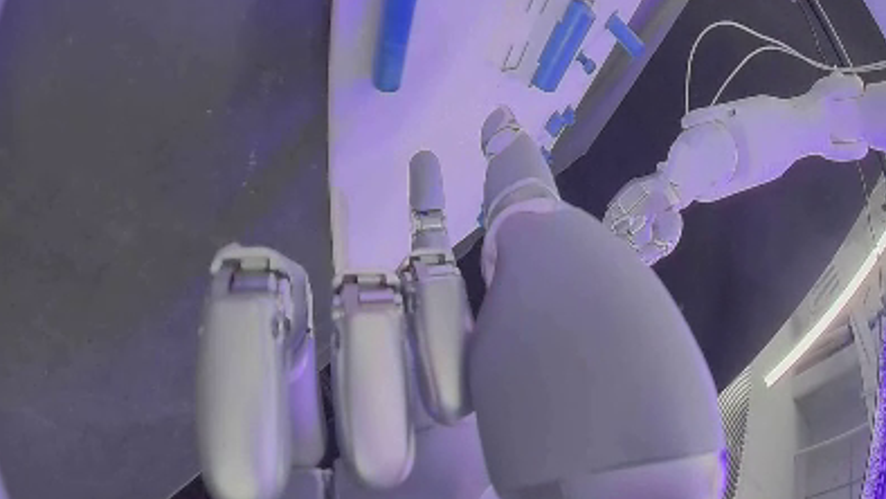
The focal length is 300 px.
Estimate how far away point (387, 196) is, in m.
0.22
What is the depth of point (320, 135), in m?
0.13
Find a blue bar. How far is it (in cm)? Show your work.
Location: (570, 32)
Edges: (542, 88), (585, 1)
Span in the image = √((585 − 542)² + (88 − 1)²) = 97 px
Real span ≈ 6.1 cm
Depth = focal length × real span / span in the image = 300 × 6.1 / 97 = 18.9 cm
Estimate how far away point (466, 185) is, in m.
0.32
